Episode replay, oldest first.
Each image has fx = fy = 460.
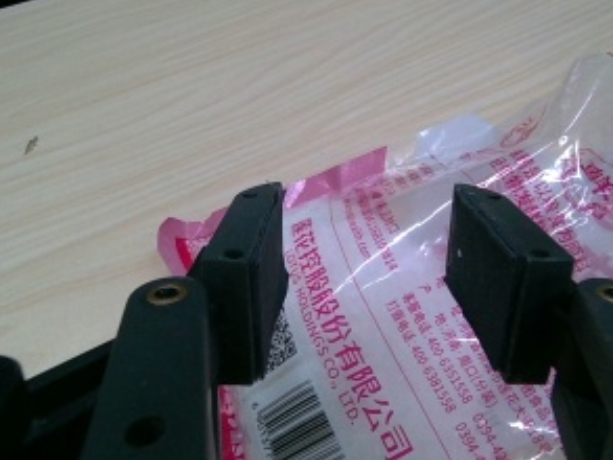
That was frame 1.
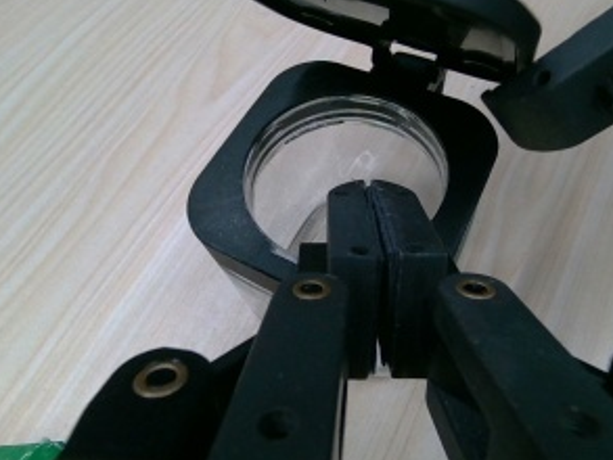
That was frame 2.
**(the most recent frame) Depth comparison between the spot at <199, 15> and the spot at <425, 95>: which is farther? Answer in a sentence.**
Comparing the spot at <425, 95> and the spot at <199, 15>, the more distant object is the spot at <199, 15>.

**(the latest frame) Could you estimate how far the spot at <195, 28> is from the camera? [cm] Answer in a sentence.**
The estimated depth of the spot at <195, 28> from the camera is 29.5 centimetres.

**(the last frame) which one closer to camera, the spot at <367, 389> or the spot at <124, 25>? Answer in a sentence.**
Of the spot at <367, 389> and the spot at <124, 25>, the one in front from the camera's view is the spot at <367, 389>.

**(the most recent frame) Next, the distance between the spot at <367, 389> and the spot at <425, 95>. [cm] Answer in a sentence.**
Measured point to point, the spot at <367, 389> and the spot at <425, 95> are 11.2 centimetres apart.

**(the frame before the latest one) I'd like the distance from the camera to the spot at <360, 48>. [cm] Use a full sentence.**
The distance from the camera to the spot at <360, 48> comes out to 30.0 centimetres.

